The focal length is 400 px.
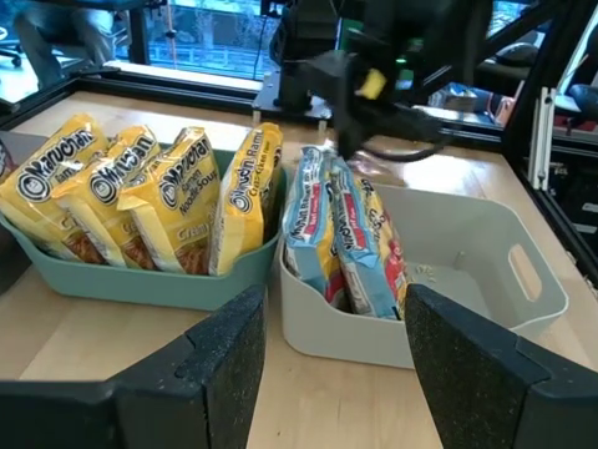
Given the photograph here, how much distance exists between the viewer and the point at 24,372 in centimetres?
27.0

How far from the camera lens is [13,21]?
2420 mm

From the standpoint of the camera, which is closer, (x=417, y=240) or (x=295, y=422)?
(x=295, y=422)

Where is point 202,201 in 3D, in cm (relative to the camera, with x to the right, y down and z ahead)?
(-7.8, -1.9, 32.8)

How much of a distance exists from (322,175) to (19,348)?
0.25 m

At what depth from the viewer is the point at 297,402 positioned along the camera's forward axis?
0.28m

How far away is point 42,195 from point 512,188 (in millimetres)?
561

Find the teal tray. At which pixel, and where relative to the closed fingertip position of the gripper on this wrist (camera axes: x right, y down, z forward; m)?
(132, 277), offset (-0.131, 0.018, 0.184)

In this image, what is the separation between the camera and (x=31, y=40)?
2.47 meters

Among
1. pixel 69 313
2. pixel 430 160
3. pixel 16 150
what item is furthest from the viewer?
pixel 430 160

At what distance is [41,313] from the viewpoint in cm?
31.0

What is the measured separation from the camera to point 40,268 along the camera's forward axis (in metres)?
0.30

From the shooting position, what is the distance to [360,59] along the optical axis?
1.327 ft

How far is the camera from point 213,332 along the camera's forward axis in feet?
0.25

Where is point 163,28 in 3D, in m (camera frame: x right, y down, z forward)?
(-0.752, -1.092, 2.240)

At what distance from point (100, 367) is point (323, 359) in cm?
16.0

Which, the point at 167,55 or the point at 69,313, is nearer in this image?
the point at 69,313

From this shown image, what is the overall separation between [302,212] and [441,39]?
19.9cm
